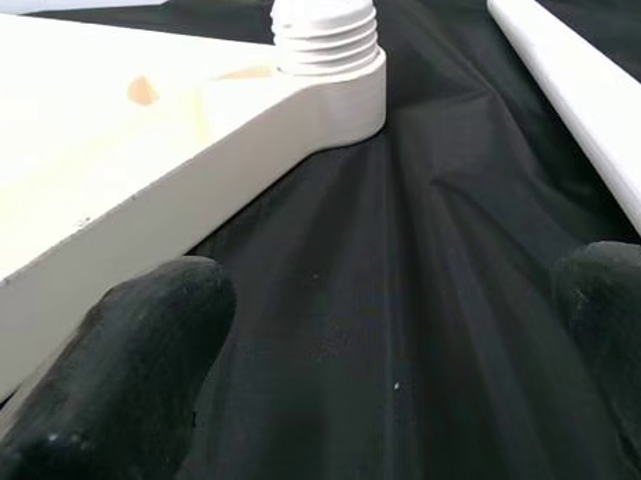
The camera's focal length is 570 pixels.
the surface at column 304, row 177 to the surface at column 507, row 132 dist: 10.1 cm
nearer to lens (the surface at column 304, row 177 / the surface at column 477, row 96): The surface at column 304, row 177
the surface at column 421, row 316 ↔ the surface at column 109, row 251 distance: 10.3 cm
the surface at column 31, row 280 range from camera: 16.5 cm
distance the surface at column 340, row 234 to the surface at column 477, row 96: 13.6 cm
